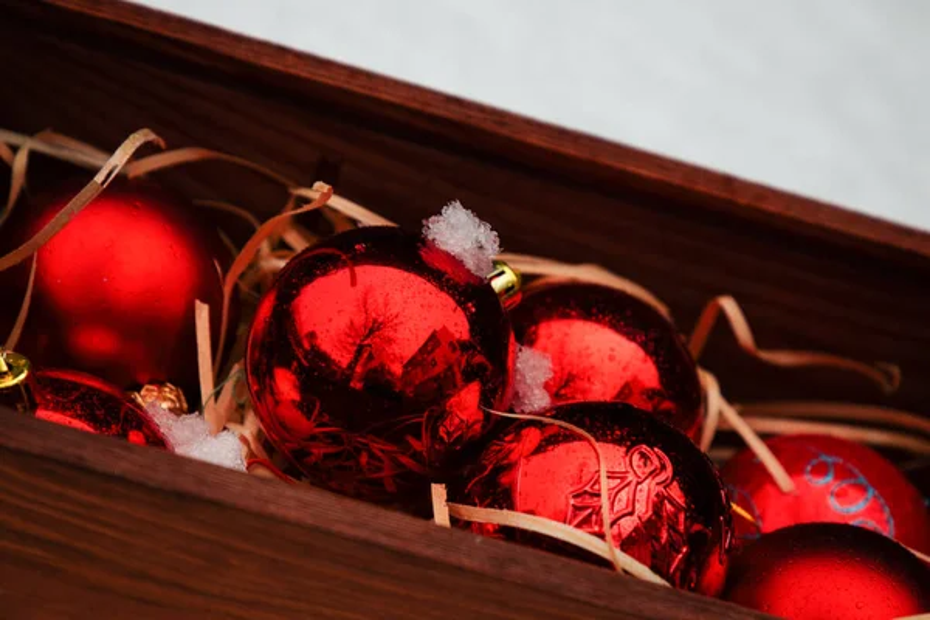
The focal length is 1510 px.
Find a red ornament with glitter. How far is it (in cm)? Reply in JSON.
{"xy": [377, 363], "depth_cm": 32.0}
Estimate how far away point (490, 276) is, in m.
0.345
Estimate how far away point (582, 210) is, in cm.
40.3
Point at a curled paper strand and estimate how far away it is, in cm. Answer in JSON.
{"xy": [783, 357], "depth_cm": 41.4}
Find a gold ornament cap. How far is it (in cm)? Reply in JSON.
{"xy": [163, 397], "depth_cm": 35.5}
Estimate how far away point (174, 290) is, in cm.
35.4
